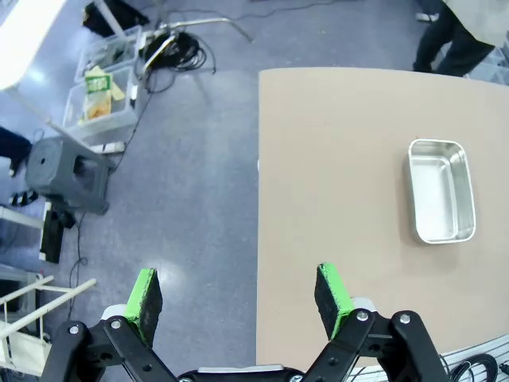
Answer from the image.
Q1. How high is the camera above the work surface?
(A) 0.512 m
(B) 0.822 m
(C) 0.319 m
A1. A

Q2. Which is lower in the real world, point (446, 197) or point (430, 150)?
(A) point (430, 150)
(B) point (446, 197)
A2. B

